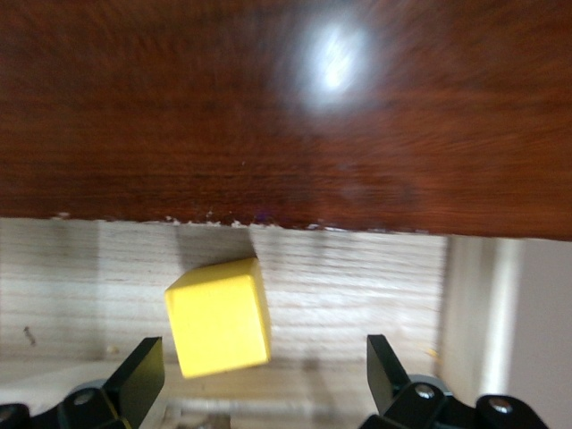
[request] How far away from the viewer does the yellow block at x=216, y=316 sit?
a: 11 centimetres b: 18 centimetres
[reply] b
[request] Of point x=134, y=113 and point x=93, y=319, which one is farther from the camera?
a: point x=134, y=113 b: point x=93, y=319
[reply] b
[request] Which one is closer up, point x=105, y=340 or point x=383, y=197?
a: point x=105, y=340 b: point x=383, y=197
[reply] b
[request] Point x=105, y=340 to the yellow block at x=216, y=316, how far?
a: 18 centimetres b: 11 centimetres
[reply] b
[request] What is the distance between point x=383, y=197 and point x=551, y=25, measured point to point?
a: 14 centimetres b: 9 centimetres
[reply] b
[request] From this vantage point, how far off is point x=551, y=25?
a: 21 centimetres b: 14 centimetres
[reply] b
